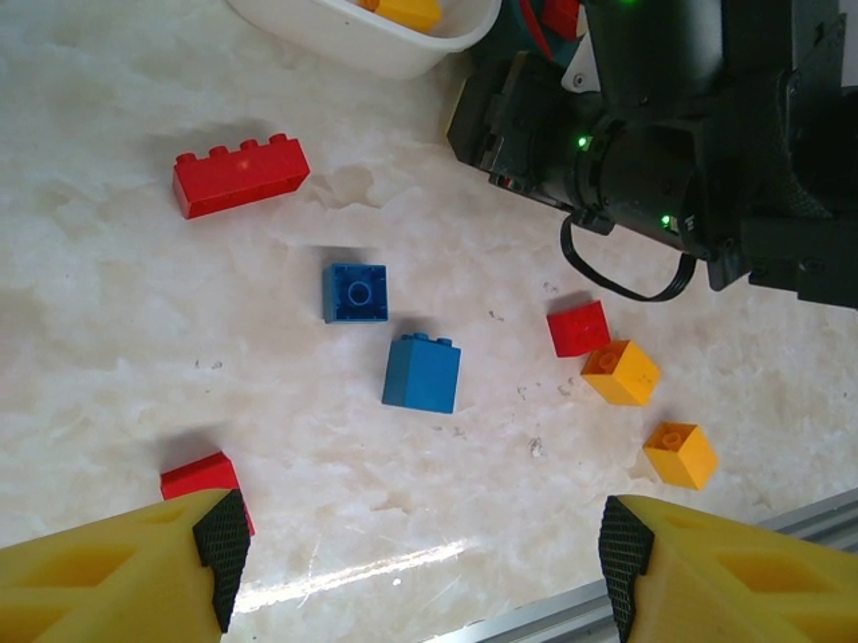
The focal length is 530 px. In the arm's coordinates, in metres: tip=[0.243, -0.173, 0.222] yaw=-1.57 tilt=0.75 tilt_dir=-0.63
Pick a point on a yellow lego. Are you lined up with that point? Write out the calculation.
Yellow lego: pixel (621, 371)
Spot straight below the gripper: (231, 433)
Error right in the picture ≈ 0.249 m
Error up in the picture ≈ 0.038 m
Picture right, in the arm's axes = (cos(yaw), sin(yaw)) = (cos(-1.57), sin(-1.57)) = (0.001, -1.000)
Picture up, in the arm's axes = (-sin(yaw), cos(yaw)) = (1.000, 0.001)
Move = error right × picture right + error up × picture up = 0.249 × (0.001, -1.000) + 0.038 × (1.000, 0.001) = (0.038, -0.249) m
New position = tip + move = (0.243, -0.173) + (0.038, -0.249) = (0.281, -0.422) m
Distance to move = √(0.038² + (-0.249)²) = 0.252 m
Lined up (within 0.02 m)? 0.252 ≥ 0.02, so no
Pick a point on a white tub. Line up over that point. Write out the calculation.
White tub: pixel (343, 32)
Spot straight below the gripper: (231, 433)
Error right in the picture ≈ 0.036 m
Error up in the picture ≈ 0.210 m
Picture right, in the arm's axes = (cos(yaw), sin(yaw)) = (cos(-1.57), sin(-1.57)) = (0.001, -1.000)
Picture up, in the arm's axes = (-sin(yaw), cos(yaw)) = (1.000, 0.001)
Move = error right × picture right + error up × picture up = 0.036 × (0.001, -1.000) + 0.210 × (1.000, 0.001) = (0.210, -0.036) m
New position = tip + move = (0.243, -0.173) + (0.210, -0.036) = (0.453, -0.209) m
Distance to move = √(0.210² + (-0.036)²) = 0.213 m
Lined up before the move (within 0.02 m)? 0.213 ≥ 0.02, so no
